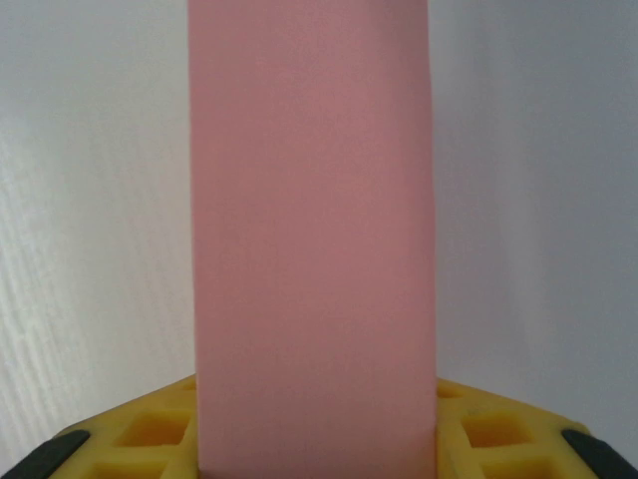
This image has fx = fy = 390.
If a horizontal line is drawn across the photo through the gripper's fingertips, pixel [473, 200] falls above it.
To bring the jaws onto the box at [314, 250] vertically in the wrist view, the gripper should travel 5 centimeters up.
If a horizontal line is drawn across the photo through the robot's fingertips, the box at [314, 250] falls above it.
